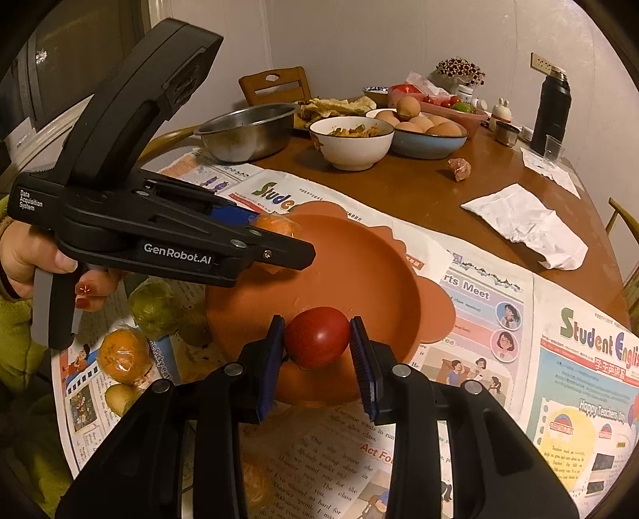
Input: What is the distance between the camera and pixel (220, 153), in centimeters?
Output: 34.7 cm
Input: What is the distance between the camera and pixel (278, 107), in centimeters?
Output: 40.5 cm
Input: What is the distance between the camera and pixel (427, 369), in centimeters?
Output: 13.2 cm
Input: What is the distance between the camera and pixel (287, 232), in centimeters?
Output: 15.2 cm
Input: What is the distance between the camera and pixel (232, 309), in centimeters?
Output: 15.9 cm
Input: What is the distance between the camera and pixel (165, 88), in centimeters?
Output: 6.2 cm
